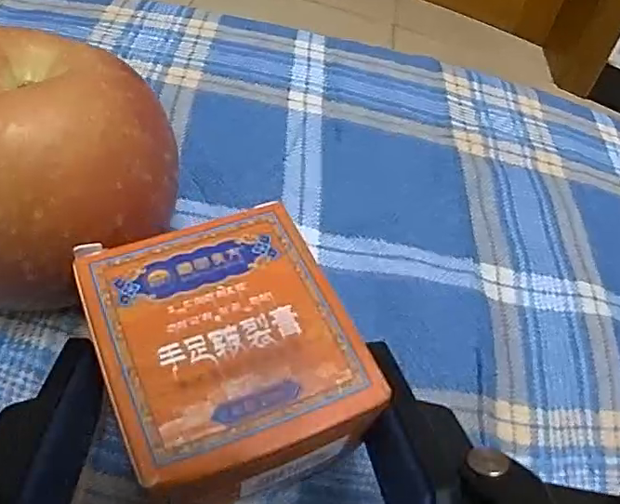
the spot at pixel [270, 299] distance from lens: 4.0 inches
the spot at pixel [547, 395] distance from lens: 6.1 inches
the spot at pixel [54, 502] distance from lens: 3.1 inches
